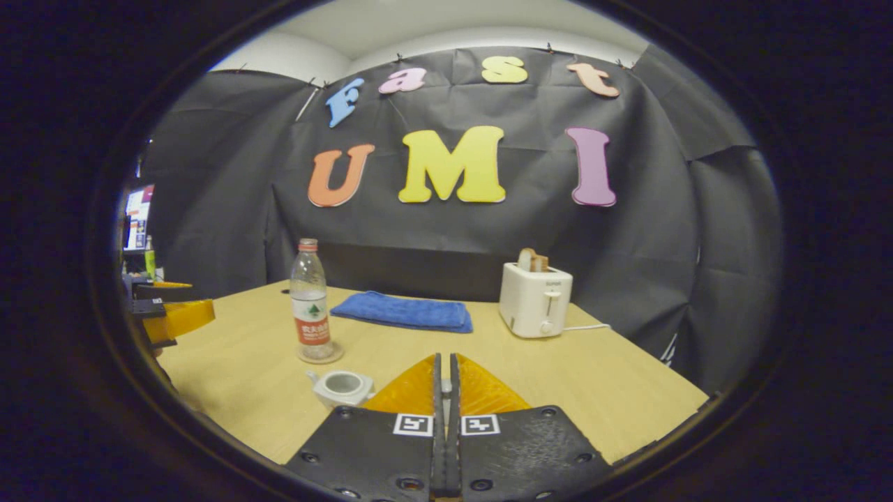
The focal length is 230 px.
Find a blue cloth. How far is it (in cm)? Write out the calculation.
Location: (416, 314)
Opposite edges: (341, 303), (470, 319)
Size in pixels = √((470 − 341)² + (319 − 303)²) = 130 px
Actual size ≈ 32.8 cm
Depth = focal length × actual size ÷ size in pixels = 230 × 32.8 ÷ 130 = 58.0 cm
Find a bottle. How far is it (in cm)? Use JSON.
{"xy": [308, 276], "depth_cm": 28.9}
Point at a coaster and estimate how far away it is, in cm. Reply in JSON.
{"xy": [333, 358], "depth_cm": 33.6}
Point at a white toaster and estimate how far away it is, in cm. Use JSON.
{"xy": [534, 293], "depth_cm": 44.4}
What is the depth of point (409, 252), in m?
0.73
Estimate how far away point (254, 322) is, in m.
0.42
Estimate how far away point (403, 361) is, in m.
0.37
